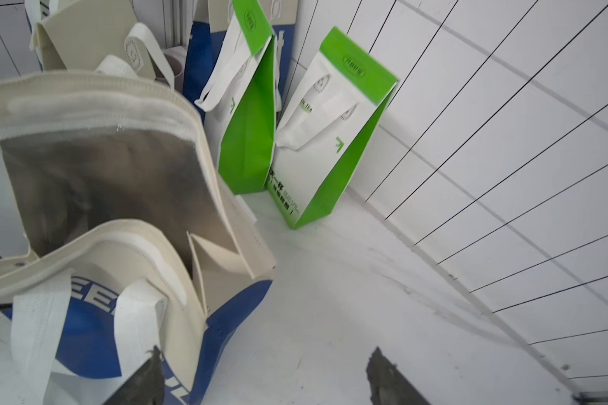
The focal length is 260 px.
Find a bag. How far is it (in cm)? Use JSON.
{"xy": [339, 100], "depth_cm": 33.2}
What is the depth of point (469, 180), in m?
0.435
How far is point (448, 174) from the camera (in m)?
0.453
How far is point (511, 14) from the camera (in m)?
0.321
